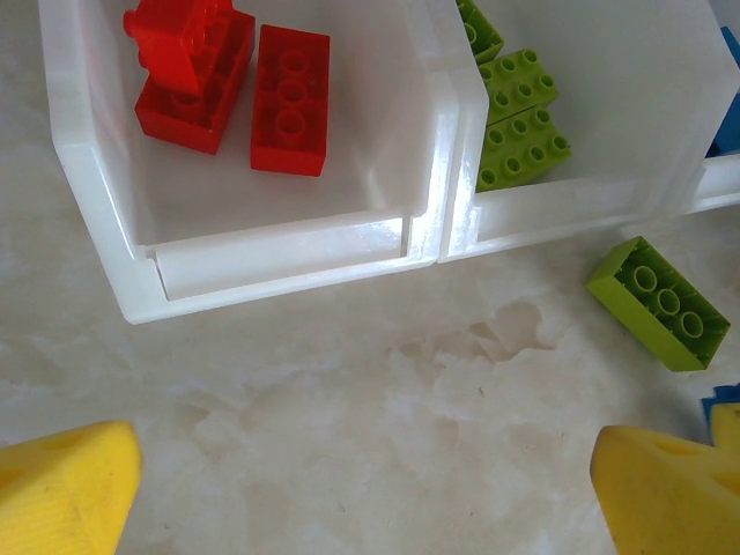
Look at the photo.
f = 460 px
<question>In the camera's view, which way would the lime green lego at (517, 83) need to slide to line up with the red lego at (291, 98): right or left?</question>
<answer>Left.</answer>
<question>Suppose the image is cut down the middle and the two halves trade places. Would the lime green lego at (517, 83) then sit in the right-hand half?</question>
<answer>No.</answer>
